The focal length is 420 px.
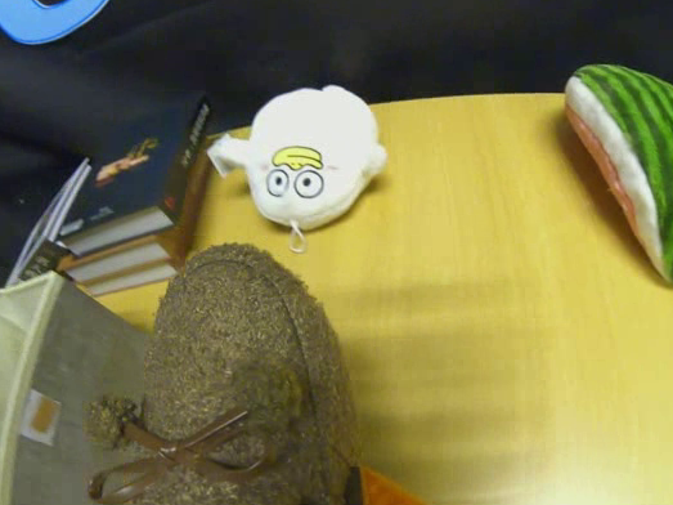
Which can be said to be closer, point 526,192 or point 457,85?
point 526,192

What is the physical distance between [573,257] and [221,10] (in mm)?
659

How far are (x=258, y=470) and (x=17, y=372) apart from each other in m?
0.261

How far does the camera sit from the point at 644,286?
1.032 ft

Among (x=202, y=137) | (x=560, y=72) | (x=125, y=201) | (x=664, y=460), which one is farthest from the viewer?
(x=560, y=72)

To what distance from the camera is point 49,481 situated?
22.4 centimetres

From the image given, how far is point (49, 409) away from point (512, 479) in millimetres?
367

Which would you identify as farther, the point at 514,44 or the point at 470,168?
the point at 514,44

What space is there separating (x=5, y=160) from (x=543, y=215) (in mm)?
1119

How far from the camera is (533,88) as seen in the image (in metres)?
0.672

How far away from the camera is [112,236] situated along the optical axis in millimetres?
429

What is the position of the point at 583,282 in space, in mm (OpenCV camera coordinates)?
(226, 25, 339)

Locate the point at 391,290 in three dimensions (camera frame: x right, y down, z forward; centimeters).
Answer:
(5.3, 4.1, 40.0)

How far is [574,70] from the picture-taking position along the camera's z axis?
62.3cm

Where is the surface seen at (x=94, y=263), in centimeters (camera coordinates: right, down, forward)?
(-29.3, 0.7, 45.5)

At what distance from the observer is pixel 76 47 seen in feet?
1.944

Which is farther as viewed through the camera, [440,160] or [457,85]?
[457,85]

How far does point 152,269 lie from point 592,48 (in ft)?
2.724

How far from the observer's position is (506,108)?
543 mm

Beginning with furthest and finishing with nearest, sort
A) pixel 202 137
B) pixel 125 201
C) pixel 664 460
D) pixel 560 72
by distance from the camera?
pixel 560 72, pixel 202 137, pixel 125 201, pixel 664 460

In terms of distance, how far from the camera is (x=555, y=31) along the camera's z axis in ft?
1.860

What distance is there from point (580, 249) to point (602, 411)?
17.9 cm

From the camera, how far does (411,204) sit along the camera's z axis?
18.38 inches
